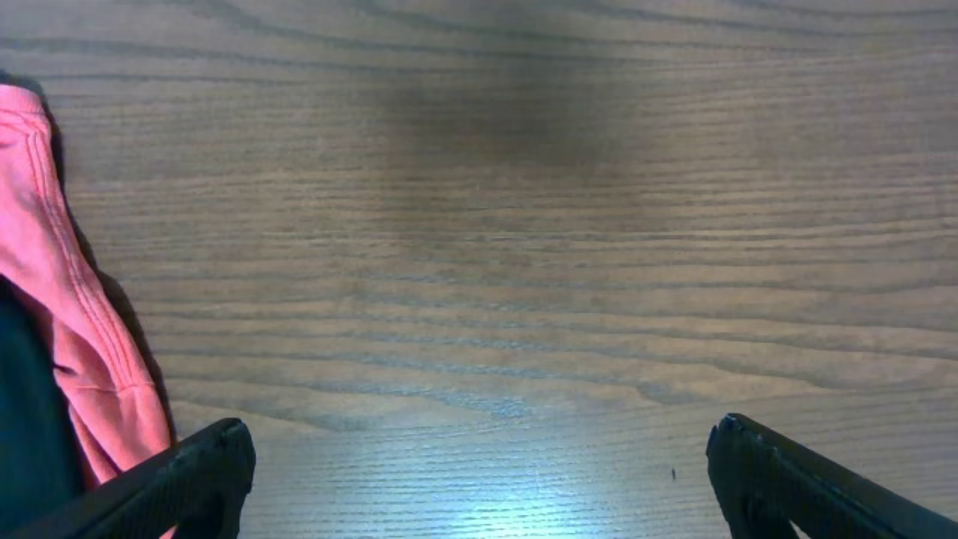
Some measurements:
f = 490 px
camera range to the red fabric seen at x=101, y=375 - 24.2cm
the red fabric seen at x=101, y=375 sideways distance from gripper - 19.2cm to the left
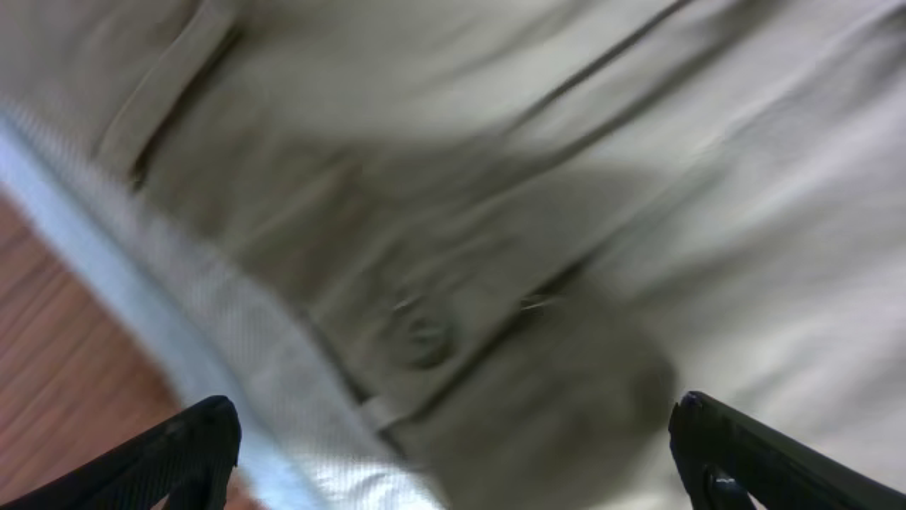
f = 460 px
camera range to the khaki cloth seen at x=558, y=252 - 11.6cm
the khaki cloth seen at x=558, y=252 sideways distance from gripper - 2.6cm to the right
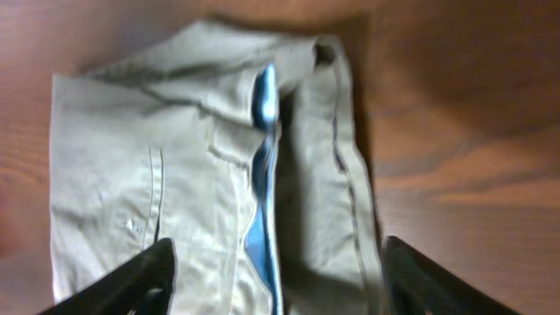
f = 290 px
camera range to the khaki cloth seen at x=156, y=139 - 22.3cm
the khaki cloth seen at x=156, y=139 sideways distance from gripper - 9.7cm to the left
